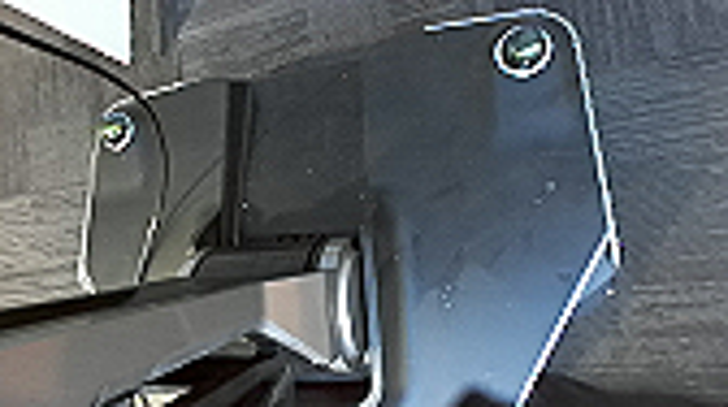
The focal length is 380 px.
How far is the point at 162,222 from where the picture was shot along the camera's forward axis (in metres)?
0.500

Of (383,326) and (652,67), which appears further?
(652,67)

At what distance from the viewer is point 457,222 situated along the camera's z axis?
386 millimetres

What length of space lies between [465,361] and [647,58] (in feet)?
1.916

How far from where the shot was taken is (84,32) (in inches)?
28.26

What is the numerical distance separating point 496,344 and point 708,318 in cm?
44.1

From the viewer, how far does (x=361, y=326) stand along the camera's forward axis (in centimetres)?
35.8

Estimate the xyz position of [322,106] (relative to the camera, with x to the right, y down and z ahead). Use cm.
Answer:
(-4.1, -13.5, 50.7)

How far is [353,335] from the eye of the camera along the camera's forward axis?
1.096 ft

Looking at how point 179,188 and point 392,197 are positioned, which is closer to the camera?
point 392,197

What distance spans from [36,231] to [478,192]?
43.55 inches

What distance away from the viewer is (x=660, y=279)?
0.578m

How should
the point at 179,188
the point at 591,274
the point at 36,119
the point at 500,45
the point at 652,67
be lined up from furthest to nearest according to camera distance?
the point at 36,119 > the point at 652,67 > the point at 179,188 > the point at 500,45 > the point at 591,274

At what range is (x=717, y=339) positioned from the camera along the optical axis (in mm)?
551

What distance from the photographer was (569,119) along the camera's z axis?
1.224ft

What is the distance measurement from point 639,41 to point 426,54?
0.427 m

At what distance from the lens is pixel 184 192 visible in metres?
0.499

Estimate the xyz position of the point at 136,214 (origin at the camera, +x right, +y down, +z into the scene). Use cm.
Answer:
(-29.8, 1.0, 51.8)

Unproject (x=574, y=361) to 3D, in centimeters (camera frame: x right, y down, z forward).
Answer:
(35.7, 25.0, 60.8)

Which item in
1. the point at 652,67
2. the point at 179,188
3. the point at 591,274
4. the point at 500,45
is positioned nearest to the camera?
the point at 591,274

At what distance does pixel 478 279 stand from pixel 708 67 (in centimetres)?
55.3

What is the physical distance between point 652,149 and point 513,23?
0.367m

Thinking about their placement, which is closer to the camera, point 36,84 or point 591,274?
point 591,274
